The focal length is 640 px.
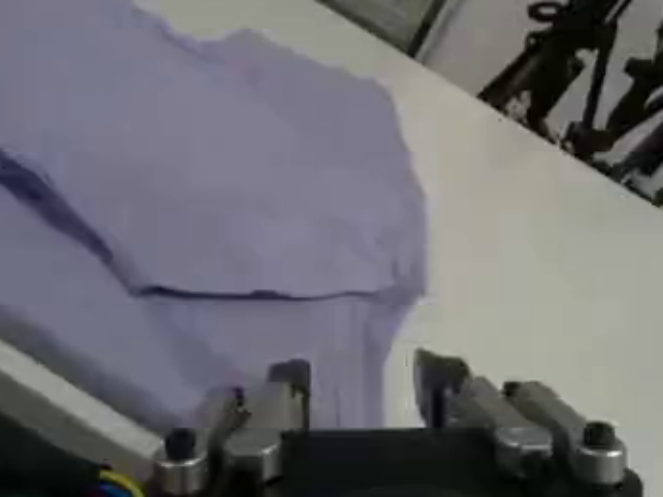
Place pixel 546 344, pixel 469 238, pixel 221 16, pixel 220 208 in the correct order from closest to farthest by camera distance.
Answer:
pixel 220 208, pixel 546 344, pixel 469 238, pixel 221 16

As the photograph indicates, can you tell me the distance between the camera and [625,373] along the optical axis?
425 millimetres

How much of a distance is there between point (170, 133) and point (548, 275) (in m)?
0.29

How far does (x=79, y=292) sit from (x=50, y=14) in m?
0.24

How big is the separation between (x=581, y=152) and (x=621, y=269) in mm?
703

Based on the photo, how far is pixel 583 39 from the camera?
102.1 cm

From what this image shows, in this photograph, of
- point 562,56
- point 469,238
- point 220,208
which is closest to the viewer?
point 220,208

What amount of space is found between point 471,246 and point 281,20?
316mm

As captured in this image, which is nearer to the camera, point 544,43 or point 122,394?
point 122,394

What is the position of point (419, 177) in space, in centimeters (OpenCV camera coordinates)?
(7.1, -5.7, 50.8)

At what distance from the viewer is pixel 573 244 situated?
0.54 m

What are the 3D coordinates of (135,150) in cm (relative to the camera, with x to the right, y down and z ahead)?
(-11.2, -5.6, 36.8)

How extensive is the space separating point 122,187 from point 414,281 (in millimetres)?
177

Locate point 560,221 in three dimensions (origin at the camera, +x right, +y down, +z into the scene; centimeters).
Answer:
(20.6, -2.4, 56.6)

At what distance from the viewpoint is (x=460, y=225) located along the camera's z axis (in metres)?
0.48

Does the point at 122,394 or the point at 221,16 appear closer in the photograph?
the point at 122,394

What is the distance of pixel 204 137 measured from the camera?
407 millimetres

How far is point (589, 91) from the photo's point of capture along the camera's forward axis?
119.8cm

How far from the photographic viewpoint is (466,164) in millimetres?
568

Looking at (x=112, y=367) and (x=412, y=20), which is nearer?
(x=112, y=367)

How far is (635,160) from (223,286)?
1.09 metres

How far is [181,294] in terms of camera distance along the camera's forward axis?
307mm

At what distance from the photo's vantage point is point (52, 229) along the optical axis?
0.30 meters
